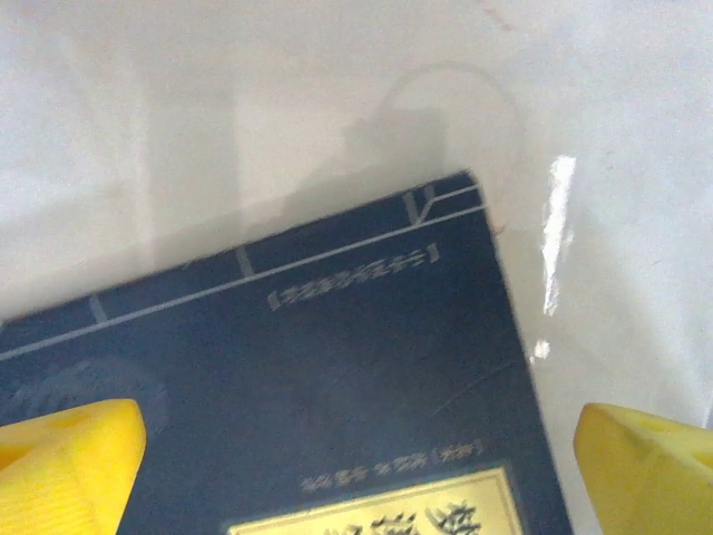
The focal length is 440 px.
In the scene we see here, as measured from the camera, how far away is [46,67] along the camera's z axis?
120mm

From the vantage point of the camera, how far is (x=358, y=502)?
13.4cm

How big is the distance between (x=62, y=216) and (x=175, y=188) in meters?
0.037

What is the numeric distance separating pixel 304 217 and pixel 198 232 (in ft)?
0.105

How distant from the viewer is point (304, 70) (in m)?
0.116

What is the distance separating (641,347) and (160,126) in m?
0.153

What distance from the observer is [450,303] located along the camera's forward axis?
120 millimetres

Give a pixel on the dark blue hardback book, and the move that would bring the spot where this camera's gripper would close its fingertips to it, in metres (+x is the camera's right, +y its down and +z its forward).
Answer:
(313,369), offset (-0.013, -0.004, 0.032)

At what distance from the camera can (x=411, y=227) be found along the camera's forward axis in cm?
11.6

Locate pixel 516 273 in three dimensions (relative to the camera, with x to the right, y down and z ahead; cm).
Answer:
(4.6, 0.2, 12.5)

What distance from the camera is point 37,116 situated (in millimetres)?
124

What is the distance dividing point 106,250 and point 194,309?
0.115ft

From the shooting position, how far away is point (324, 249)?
121mm

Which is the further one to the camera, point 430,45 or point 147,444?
point 147,444

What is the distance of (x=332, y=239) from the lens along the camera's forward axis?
0.120m

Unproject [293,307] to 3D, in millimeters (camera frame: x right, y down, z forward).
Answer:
(-17, 11, 123)
